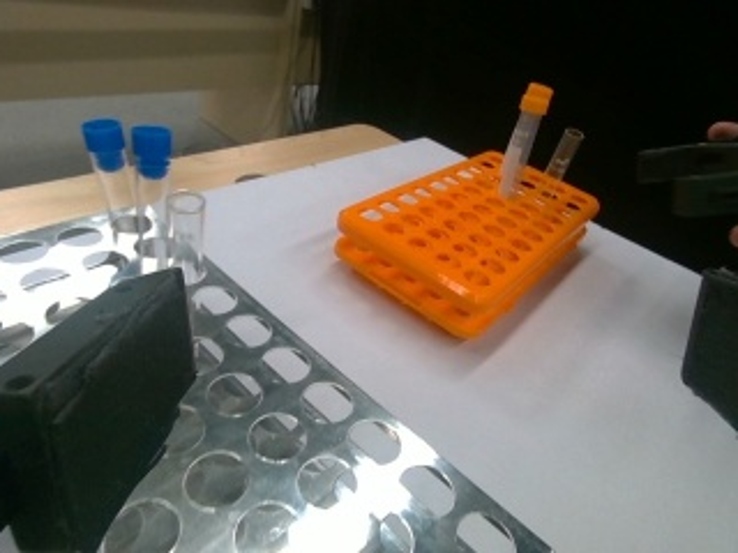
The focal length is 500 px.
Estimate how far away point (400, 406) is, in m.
0.28
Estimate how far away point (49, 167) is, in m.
1.65
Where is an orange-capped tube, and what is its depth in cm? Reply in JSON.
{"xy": [536, 97], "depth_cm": 39.9}
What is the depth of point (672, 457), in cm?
29.7
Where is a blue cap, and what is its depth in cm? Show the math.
Location: (102, 130)
Edges: (102, 118), (102, 169)
Apparent span = 169 - 118 = 51 px
Actual span ≈ 2.2 cm
Depth = focal length · actual span / apparent span = 500 · 2.2 / 51 = 21.6 cm
